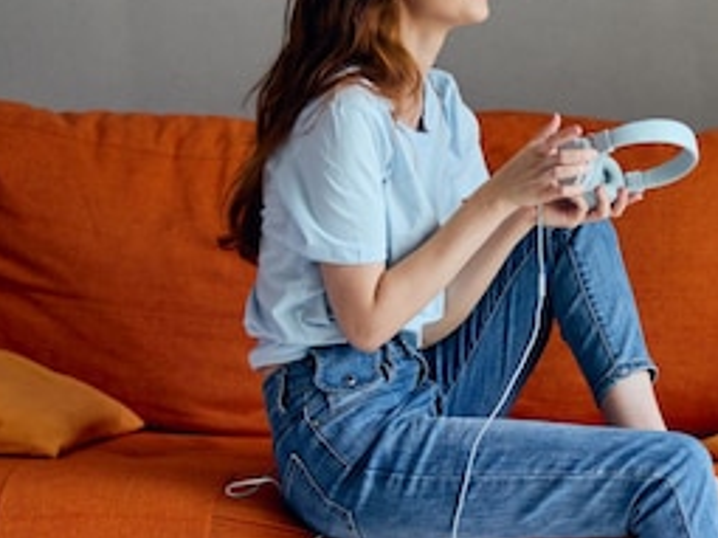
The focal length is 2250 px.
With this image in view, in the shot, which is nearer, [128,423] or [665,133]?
[665,133]

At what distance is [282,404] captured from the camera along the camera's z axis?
2.75m

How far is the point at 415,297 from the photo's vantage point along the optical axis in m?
2.65

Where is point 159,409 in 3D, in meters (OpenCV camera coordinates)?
(-0.30, 0.21, 3.36)

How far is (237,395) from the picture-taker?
11.0 ft

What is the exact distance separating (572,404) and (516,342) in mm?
506

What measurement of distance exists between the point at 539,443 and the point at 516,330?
0.75ft

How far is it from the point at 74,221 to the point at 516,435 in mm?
981

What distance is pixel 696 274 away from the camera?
3303 millimetres

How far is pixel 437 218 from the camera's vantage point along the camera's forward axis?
276 cm

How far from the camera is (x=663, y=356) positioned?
328 cm

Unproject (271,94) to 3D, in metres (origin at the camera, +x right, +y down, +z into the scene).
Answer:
(-0.11, -0.22, 2.78)

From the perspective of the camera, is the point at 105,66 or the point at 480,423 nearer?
the point at 480,423

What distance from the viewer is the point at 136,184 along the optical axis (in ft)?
11.2

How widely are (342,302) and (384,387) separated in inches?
4.9

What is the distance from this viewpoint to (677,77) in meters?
3.74

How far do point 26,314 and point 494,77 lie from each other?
911mm

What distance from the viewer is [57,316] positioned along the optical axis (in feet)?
11.1

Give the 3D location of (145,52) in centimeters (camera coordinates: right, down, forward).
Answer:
(-36, -37, 381)

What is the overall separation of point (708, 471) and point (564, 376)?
0.72 m
